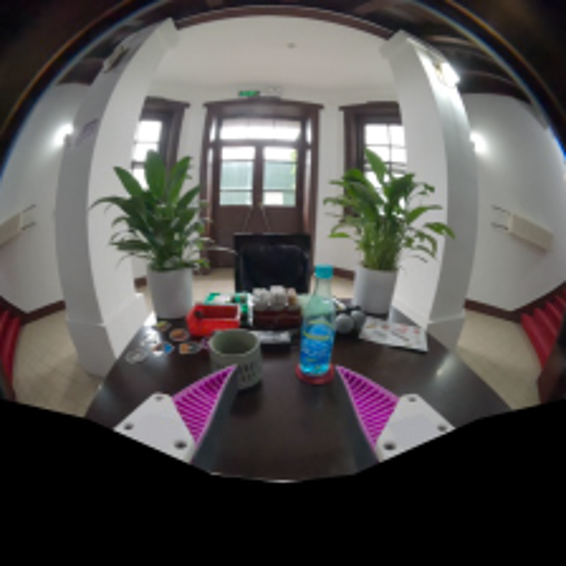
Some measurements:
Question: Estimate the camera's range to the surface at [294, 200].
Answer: Approximately 4372 mm

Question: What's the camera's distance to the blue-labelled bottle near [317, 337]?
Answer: Approximately 392 mm

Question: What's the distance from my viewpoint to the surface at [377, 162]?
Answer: Approximately 663 mm

